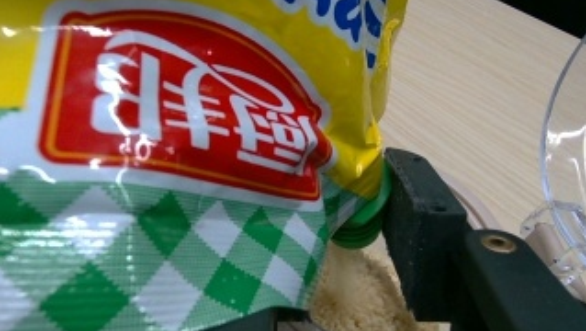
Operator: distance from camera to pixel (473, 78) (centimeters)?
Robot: 35.9
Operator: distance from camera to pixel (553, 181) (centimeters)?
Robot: 9.1
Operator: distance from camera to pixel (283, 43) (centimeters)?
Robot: 6.7
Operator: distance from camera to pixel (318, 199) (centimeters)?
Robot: 7.1
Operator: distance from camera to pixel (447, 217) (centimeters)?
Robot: 7.6
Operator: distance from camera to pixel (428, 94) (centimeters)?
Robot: 33.1
